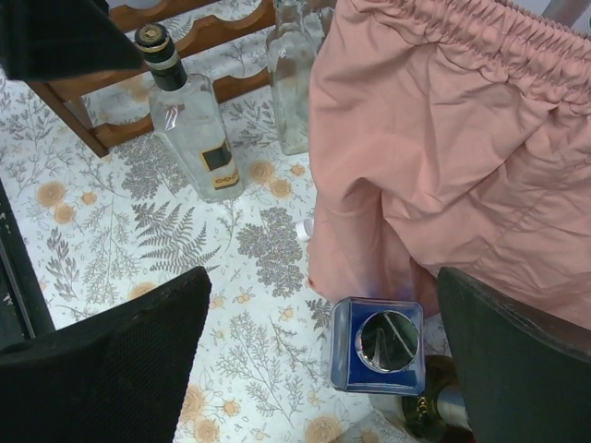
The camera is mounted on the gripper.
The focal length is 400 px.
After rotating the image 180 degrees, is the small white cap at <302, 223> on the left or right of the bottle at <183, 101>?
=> Left
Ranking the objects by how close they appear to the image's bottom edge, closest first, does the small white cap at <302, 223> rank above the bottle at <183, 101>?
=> Yes
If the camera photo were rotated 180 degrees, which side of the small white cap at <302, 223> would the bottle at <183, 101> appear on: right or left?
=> Right
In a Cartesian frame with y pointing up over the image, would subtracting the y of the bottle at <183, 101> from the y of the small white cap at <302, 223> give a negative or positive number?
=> Negative
